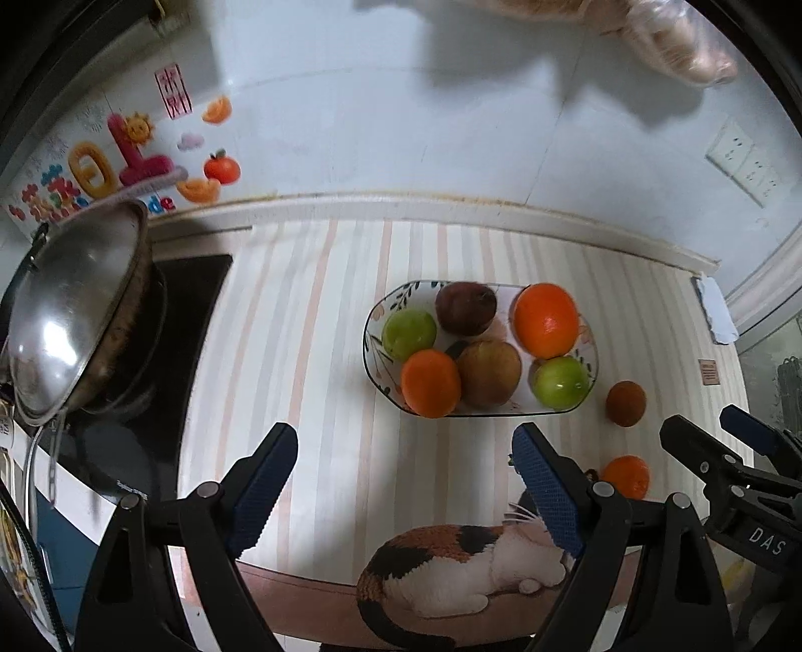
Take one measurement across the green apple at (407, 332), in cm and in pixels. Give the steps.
Actual span ≈ 5.7 cm
Edge pixels: (383, 345), (433, 319)
Span in the image = √((433 − 383)² + (345 − 319)²) = 56 px
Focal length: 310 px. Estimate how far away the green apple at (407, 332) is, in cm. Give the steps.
Depth = focal length × actual span ÷ span in the image = 310 × 5.7 ÷ 56 = 31.6 cm
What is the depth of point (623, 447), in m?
0.297
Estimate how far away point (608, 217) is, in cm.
38.8
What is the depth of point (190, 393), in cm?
31.3
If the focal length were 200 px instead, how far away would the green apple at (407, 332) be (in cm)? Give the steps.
Depth = focal length × actual span ÷ span in the image = 200 × 5.7 ÷ 56 = 20.4 cm
